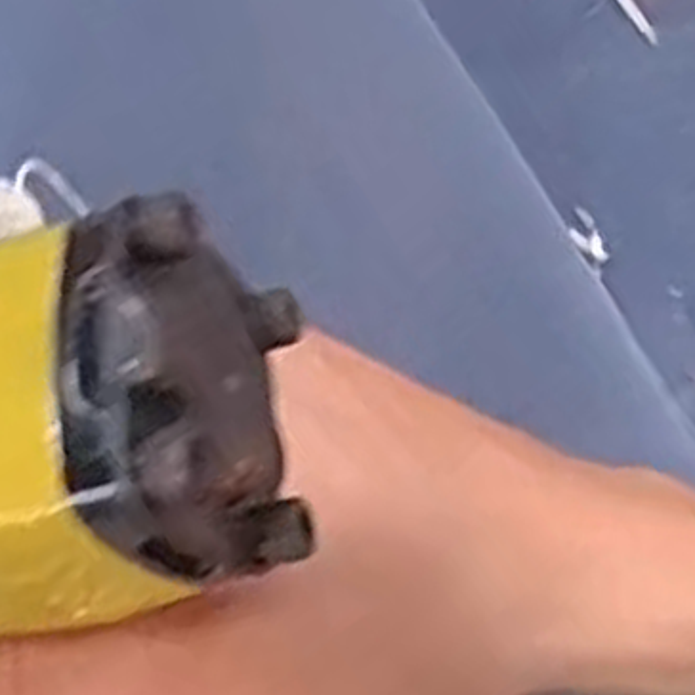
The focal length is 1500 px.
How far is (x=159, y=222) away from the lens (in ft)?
0.603

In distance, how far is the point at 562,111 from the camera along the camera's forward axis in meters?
0.644

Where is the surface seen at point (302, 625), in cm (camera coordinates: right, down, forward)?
(-0.7, 4.1, 22.5)

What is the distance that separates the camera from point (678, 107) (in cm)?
64.8

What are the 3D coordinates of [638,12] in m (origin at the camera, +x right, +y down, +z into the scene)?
(0.129, -0.148, 0.652)

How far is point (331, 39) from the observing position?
64.6cm

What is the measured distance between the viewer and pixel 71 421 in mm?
176

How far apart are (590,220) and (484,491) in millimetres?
411

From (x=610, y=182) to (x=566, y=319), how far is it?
6.3 cm

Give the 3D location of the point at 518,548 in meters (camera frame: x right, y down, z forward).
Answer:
(0.027, 0.032, 0.241)

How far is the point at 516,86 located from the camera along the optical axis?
644mm

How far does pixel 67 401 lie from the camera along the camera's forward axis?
0.177 m

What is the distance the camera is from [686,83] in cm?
65.0

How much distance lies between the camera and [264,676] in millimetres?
226
